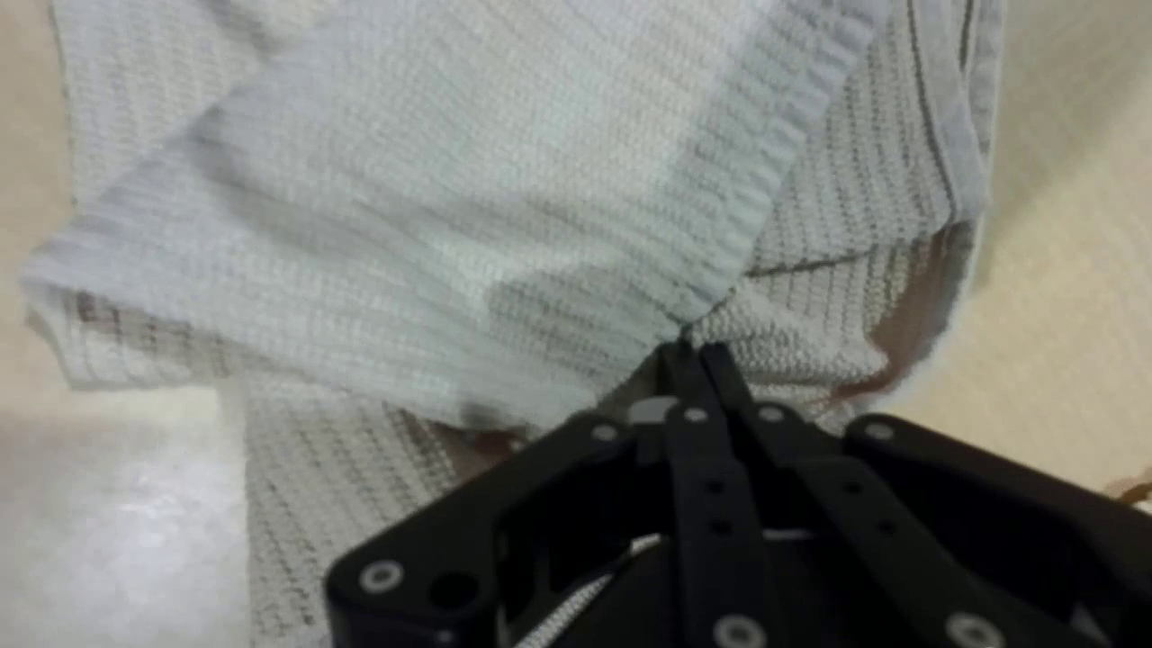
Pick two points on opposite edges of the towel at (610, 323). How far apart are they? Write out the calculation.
Physical span ~ 21.6 cm
Edges: (42, 323), (947, 323)
Span in the image = 947 - 42 = 905 px
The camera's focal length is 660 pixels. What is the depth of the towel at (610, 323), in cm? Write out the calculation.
Distance from the camera = focal length * physical span / span in the image = 660 * 21.6 / 905 = 15.8 cm
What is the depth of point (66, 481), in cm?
15.5
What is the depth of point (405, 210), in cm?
15.0
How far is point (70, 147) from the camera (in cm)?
14.3
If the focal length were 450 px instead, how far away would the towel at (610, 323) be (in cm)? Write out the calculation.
Distance from the camera = focal length * physical span / span in the image = 450 * 21.6 / 905 = 10.7 cm
